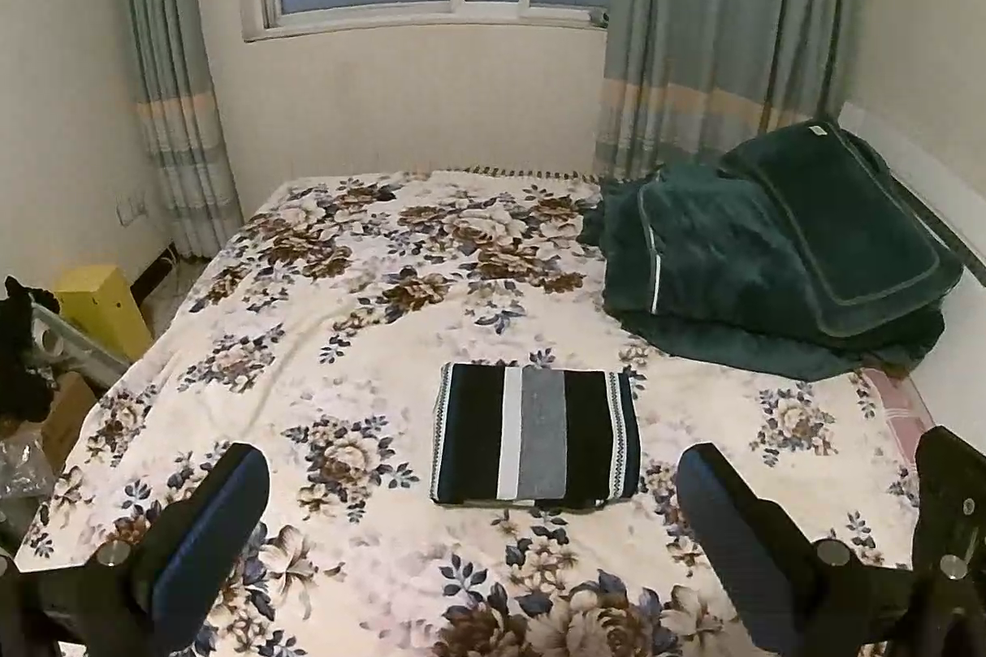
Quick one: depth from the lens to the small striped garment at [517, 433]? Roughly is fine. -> about 70 centimeters
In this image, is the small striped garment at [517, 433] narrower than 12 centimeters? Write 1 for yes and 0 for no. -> 0
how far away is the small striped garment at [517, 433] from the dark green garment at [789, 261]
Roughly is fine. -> about 67 centimeters
